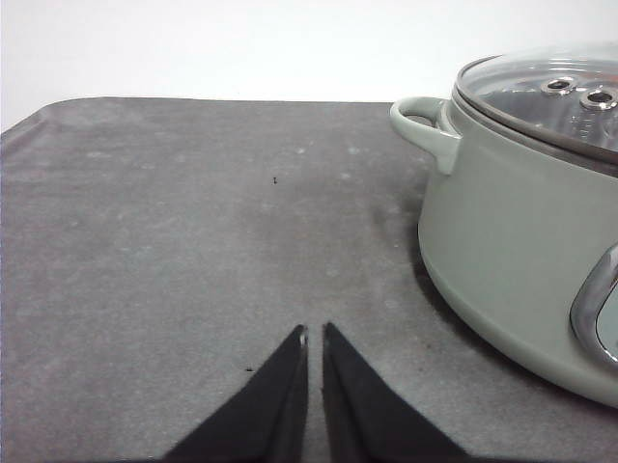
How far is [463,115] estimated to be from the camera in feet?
0.829

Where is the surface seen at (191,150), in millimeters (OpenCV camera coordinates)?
(-156, -96, 528)

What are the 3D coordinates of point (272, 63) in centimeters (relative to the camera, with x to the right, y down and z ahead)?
(-7.5, -25.9, 67.9)

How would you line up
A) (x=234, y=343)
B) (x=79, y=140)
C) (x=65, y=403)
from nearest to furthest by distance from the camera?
(x=65, y=403) → (x=234, y=343) → (x=79, y=140)

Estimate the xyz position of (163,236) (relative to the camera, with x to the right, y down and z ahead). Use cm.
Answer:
(-13.4, 0.5, 37.3)

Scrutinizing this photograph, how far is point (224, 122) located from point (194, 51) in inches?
5.36

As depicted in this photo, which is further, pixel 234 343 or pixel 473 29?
pixel 473 29

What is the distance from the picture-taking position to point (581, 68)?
0.345 metres

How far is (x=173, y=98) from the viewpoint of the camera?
0.707 m

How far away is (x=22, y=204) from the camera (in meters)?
0.411

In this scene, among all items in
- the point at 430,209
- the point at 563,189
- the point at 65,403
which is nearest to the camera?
the point at 563,189

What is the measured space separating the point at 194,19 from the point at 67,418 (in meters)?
0.578

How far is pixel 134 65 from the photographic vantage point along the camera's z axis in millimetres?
668

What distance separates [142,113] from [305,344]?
616mm

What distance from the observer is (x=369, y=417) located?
82 millimetres

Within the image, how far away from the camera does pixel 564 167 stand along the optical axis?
0.194 m

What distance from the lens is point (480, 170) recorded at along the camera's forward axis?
238mm

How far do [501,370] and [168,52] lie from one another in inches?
24.73

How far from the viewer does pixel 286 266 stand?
34.5 cm

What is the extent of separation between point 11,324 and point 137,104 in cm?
47.8

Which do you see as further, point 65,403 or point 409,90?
point 409,90

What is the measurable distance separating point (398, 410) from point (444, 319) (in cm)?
22.9

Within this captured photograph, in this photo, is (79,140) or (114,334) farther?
(79,140)
